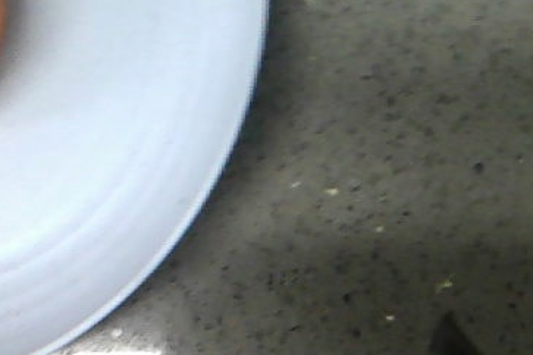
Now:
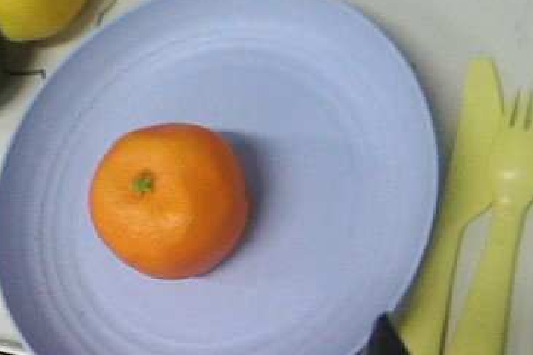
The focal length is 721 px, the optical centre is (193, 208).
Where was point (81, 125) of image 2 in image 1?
out of view
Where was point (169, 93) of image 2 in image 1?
out of view
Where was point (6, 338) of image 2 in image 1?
out of view
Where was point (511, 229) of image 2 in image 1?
out of view
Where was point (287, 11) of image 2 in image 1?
out of view
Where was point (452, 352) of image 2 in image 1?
out of view
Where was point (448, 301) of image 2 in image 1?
out of view
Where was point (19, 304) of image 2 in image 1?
out of view
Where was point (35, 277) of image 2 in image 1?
out of view
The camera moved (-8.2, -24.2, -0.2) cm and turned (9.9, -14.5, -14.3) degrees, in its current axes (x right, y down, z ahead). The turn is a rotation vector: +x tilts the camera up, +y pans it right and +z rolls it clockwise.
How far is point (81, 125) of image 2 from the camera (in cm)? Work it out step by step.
In image 1: out of view, so can't triangulate
Estimated depth ≈ 40.5 cm
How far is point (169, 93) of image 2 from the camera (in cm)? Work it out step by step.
In image 1: out of view, so can't triangulate
Estimated depth ≈ 40.2 cm
